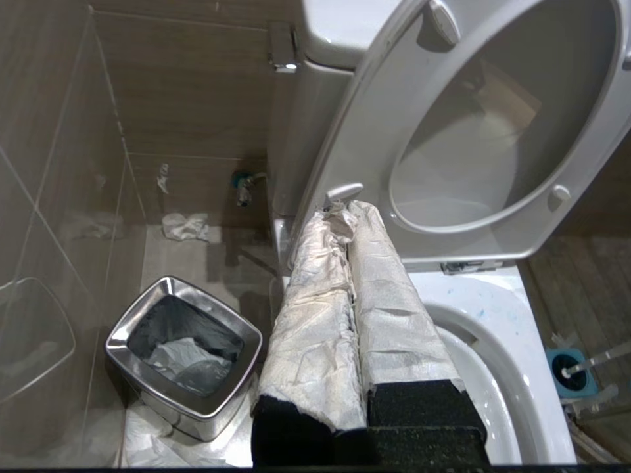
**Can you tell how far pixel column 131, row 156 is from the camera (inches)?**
34.5

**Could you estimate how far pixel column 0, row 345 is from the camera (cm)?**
36.0

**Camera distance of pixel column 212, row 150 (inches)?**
35.5

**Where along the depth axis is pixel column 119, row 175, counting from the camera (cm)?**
81.4

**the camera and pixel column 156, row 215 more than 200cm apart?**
no

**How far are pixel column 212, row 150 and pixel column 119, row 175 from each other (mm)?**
195

